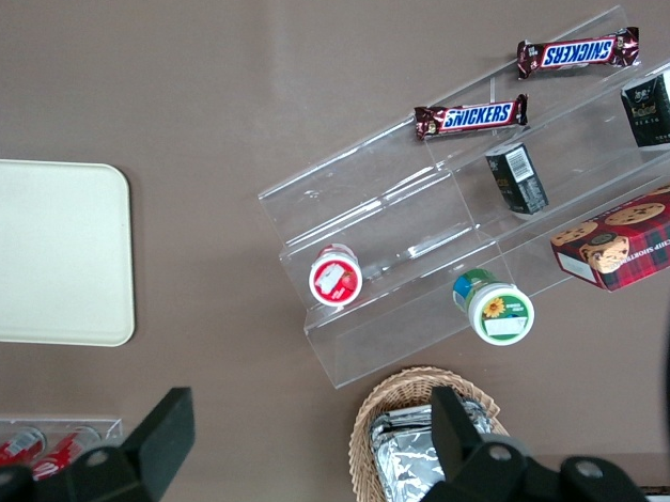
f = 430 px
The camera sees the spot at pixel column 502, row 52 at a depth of 53.1 centimetres.
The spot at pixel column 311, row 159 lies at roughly 56.0 centimetres from the camera.
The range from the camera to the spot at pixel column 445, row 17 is 52.5 centimetres.
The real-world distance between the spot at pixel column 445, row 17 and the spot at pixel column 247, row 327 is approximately 48.6 centimetres.
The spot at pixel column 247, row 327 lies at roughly 61.0 centimetres from the camera.
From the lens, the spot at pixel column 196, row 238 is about 58.8 centimetres away.
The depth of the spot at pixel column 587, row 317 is 58.9 centimetres.
